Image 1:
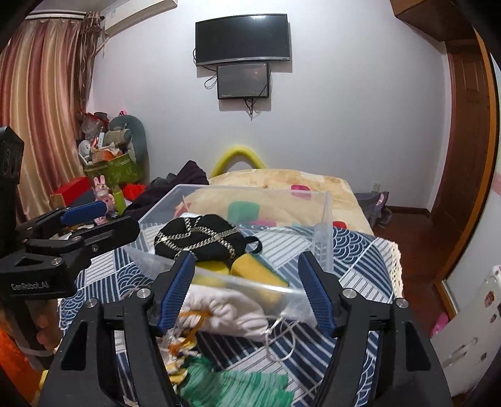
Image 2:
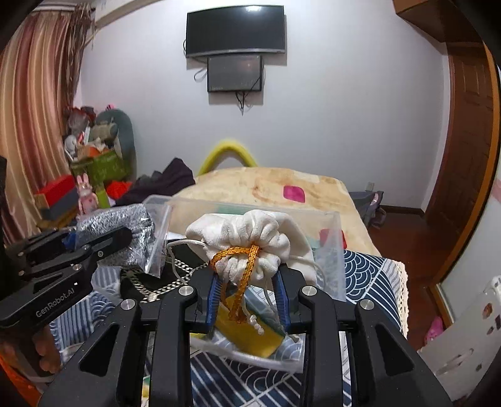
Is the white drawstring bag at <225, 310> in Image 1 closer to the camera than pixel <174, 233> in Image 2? yes
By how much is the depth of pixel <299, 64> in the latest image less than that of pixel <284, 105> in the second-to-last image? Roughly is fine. 9 in
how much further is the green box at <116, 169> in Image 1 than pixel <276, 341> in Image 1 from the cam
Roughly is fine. 46 in
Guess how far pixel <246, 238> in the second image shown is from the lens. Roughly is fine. 4 in
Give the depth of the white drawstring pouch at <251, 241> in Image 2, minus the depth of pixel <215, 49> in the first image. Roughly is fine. -39 in
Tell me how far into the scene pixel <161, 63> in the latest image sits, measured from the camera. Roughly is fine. 45 in
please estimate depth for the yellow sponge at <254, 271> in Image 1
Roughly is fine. 8 in
